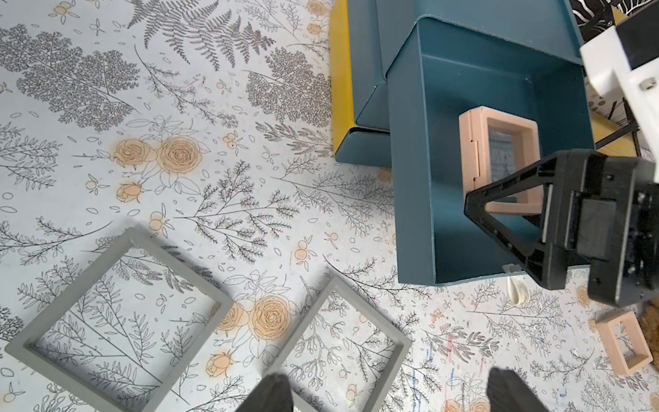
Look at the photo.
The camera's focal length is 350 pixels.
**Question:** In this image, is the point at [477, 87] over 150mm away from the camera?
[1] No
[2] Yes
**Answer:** 2

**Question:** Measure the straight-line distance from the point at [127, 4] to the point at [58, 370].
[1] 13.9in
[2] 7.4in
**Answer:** 1

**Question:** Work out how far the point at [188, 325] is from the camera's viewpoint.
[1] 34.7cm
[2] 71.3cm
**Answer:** 1

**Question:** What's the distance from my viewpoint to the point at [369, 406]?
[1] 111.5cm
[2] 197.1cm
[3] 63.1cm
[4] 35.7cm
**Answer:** 4

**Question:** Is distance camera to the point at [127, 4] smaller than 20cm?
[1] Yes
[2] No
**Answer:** 2

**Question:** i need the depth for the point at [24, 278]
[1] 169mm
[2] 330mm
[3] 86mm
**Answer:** 2

